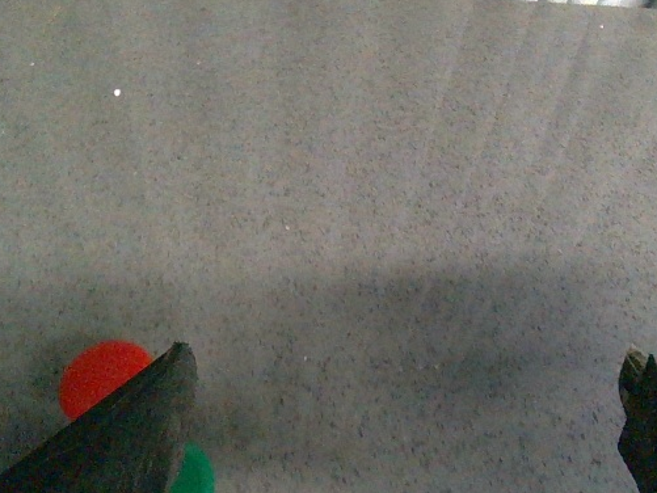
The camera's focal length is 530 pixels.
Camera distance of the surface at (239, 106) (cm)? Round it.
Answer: 45 cm
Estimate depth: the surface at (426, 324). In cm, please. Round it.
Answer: 33 cm
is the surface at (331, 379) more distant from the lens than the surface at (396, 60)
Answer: no
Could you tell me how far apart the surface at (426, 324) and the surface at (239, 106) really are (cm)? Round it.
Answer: 25 cm
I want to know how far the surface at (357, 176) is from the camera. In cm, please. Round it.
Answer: 41 cm
